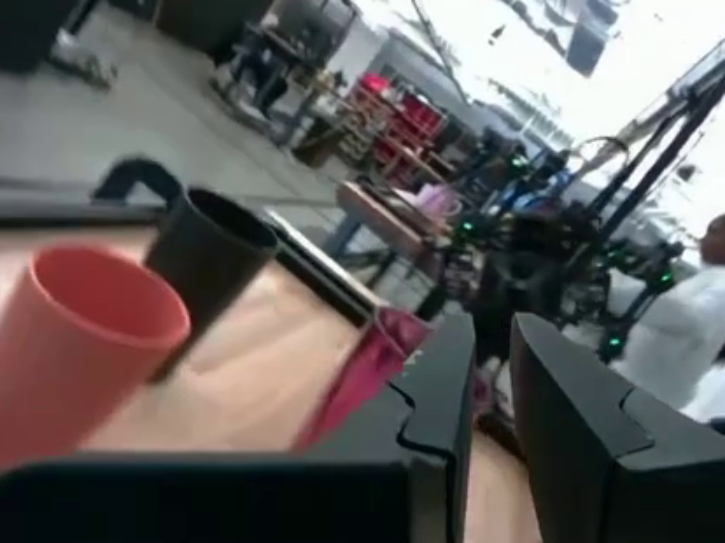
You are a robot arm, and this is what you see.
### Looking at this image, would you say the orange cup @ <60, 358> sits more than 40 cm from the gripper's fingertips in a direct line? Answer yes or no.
No

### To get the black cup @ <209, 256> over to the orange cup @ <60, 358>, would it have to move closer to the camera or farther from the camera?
closer

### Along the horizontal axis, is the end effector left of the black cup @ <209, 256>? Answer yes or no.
No

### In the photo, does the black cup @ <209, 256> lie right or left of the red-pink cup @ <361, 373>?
left

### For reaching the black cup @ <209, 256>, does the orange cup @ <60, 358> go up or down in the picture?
up

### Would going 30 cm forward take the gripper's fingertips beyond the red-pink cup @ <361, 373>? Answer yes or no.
Yes

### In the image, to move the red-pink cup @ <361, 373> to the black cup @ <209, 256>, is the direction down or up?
up

